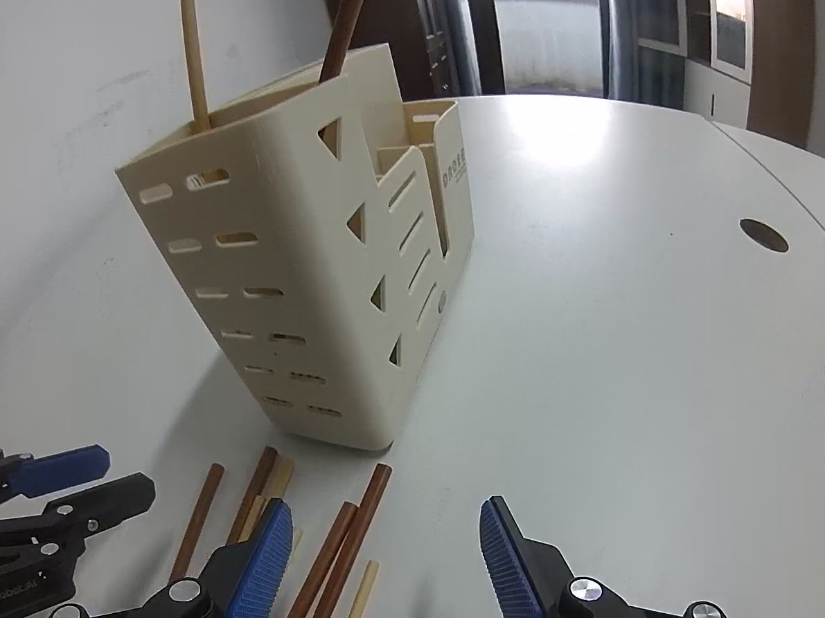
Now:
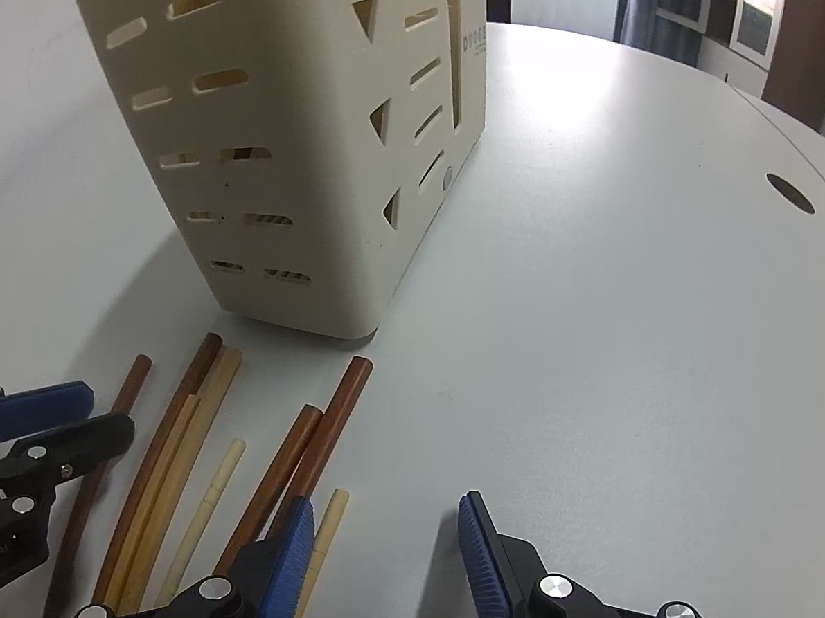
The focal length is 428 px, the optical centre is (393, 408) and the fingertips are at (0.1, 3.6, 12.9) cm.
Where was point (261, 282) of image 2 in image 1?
[305, 413]
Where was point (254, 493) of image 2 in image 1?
[310, 570]
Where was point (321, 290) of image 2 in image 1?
[349, 417]
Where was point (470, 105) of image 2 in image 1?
[456, 228]
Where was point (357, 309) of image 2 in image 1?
[377, 427]
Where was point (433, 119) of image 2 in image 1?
[423, 264]
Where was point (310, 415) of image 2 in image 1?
[348, 509]
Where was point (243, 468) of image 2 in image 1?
[301, 550]
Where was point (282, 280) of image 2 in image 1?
[320, 413]
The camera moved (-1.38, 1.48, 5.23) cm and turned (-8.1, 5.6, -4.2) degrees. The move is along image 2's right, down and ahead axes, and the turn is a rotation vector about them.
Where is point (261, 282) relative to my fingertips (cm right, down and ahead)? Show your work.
Match in image 1: (305, 413)
Lens distortion: too large to triangulate
Depth by eye ≈ 13.6 cm
Right of the camera ≈ -4.5 cm
Down from the camera ≈ -4.3 cm
From the fingertips = (right, down, depth) - fingertips = (-4.5, -4.3, 13.6) - (0.1, 3.6, 12.9) = (-4.6, -7.9, 0.7) cm
Between the fingers? no
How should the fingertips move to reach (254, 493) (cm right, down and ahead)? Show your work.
Match in image 1: (310, 570)
Lens distortion: small
Without the rotation = (310, 570) rotated by (8.1, -5.6, 4.2) degrees = (261, 499)
Disparity in x = 261 - 254 = 7 px, too small to triangulate
Depth by eye ≈ 12.9 cm
Right of the camera ≈ -4.4 cm
Down from the camera ≈ 2.7 cm
From the fingertips = (right, down, depth) - fingertips = (-4.4, 2.7, 12.9) - (0.1, 3.6, 12.9) = (-4.5, -0.9, 0.0) cm
Between the fingers? maybe
